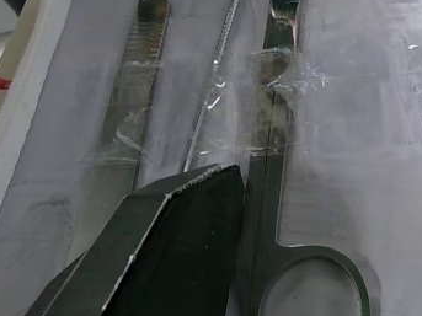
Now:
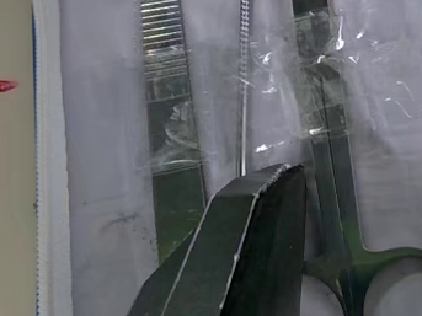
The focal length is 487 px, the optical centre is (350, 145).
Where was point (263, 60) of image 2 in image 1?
[221, 82]
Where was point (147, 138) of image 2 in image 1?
[98, 134]
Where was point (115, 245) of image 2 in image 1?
[37, 222]
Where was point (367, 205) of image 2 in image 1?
[280, 224]
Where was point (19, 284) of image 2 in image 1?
out of view
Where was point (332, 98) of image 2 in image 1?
[273, 121]
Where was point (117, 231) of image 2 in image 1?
[44, 210]
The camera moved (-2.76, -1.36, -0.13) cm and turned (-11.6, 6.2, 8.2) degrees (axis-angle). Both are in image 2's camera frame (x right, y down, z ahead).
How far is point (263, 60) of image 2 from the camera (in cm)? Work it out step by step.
Match in image 1: (221, 82)
Lens distortion: small
Corrected for the turn = (221, 82) rotated by (11.6, -6.2, -8.2) degrees = (139, -1)
Shift in x = 139 - 263 = -124 px
Pixels from centre = 139 - 350 = -211 px
Depth = (focal length · move right - pixels from centre · move ahead) / shift = (487 · (-2.76) - (-211) · (-0.13)) / (-124) = (-1344.12 - 27.43) / (-124) = -1371.55 / (-124) = 11.1 cm
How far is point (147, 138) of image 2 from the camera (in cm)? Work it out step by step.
Match in image 1: (98, 134)
Lens distortion: small
Corrected for the turn = (98, 134) rotated by (11.6, -6.2, -8.2) degrees = (15, 73)
Shift in x = 15 - 147 = -132 px
Pixels from centre = 15 - 350 = -335 px
Depth = (focal length · move right - pixels from centre · move ahead) / shift = (487 · (-2.76) - (-335) · (-0.13)) / (-132) = (-1344.12 - 43.55) / (-132) = -1387.67 / (-132) = 10.5 cm
